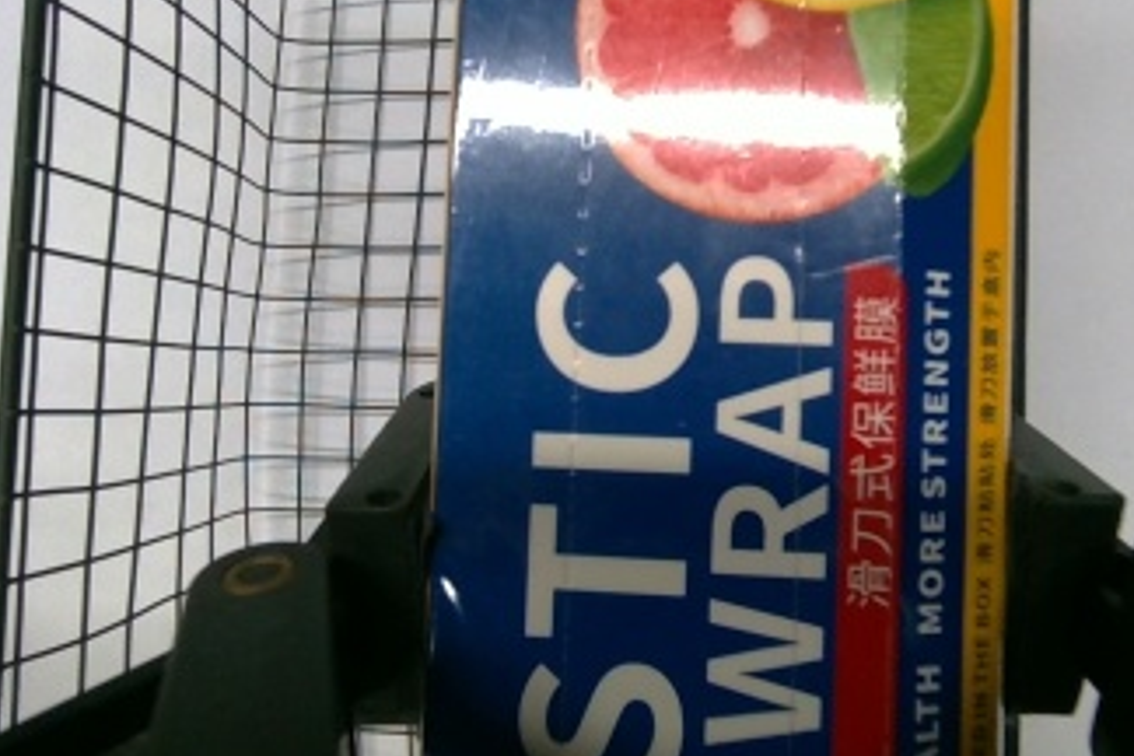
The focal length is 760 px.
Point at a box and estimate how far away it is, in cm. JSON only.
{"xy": [726, 316], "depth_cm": 5.9}
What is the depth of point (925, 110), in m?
0.060
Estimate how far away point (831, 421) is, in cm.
5.9
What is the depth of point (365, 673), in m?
0.064
